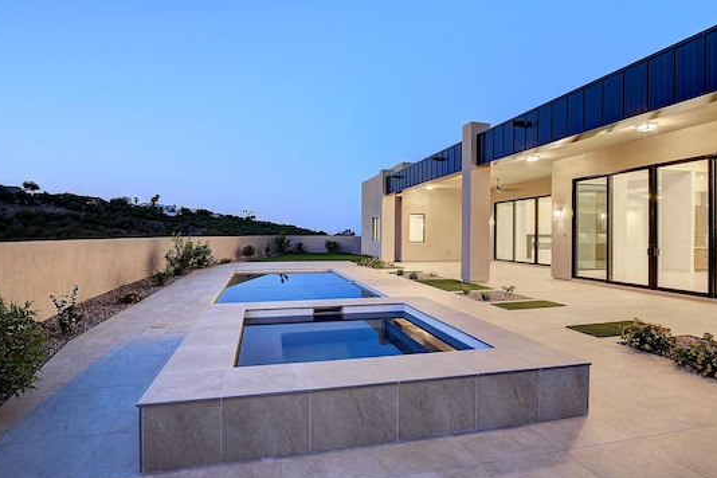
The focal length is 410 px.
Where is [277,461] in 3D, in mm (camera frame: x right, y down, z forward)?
(-520, 1421, 2559)

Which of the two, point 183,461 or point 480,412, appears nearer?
point 183,461

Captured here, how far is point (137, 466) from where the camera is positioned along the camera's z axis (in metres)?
2.49

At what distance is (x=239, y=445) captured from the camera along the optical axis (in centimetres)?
255

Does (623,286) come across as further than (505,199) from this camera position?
No

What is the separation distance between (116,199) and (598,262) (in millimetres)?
29186

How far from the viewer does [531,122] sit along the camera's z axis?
31.0 feet

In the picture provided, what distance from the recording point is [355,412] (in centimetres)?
277

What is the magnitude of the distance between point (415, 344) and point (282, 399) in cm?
261

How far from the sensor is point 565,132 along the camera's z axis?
8461mm

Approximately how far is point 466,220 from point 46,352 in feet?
31.9

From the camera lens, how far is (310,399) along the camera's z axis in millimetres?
2682

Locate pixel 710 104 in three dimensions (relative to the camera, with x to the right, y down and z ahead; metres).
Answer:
(5.47, -2.09, 6.66)

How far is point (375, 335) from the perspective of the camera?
5.47 metres

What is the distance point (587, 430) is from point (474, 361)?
893 millimetres

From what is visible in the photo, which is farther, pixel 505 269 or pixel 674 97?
pixel 505 269

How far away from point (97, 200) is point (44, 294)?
73.6 ft

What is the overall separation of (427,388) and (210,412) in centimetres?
148

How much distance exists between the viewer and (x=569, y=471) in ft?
8.09

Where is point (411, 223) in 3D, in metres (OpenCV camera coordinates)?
(2.36, -0.67, 18.62)

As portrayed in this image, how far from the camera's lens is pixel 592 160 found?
1103 centimetres

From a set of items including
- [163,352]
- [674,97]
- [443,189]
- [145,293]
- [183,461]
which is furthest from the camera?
[443,189]

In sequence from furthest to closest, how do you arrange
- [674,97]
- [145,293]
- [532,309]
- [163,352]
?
[145,293], [532,309], [674,97], [163,352]
